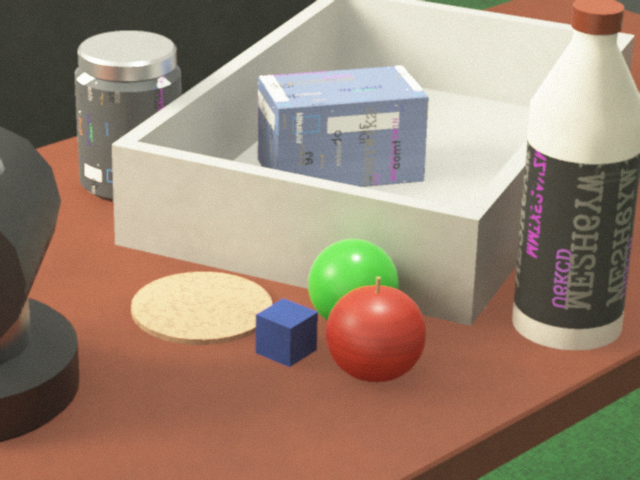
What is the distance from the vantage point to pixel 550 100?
39.93 inches

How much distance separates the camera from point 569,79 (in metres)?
1.007

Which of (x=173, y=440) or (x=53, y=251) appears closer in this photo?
(x=173, y=440)

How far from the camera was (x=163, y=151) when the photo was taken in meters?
1.142

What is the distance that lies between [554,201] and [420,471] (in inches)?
7.56

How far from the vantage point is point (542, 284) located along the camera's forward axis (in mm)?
1055

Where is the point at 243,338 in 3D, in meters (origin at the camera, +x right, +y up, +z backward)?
(-0.048, -0.062, -1.071)

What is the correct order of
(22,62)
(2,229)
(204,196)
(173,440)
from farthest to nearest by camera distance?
(22,62)
(204,196)
(173,440)
(2,229)

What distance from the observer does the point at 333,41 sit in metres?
1.449

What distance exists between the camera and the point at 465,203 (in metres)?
1.249

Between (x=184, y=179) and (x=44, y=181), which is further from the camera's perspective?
(x=184, y=179)

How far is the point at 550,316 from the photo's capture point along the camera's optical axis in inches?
41.76

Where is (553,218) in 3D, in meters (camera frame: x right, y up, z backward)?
(0.141, 0.013, -1.033)

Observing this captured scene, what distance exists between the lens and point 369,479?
0.935m

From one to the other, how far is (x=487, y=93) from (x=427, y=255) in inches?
14.92

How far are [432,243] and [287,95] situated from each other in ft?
0.721

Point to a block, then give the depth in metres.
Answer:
(286, 332), 1.032 metres

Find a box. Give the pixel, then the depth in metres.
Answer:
[344,125], 1.244 metres

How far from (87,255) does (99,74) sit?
131 mm
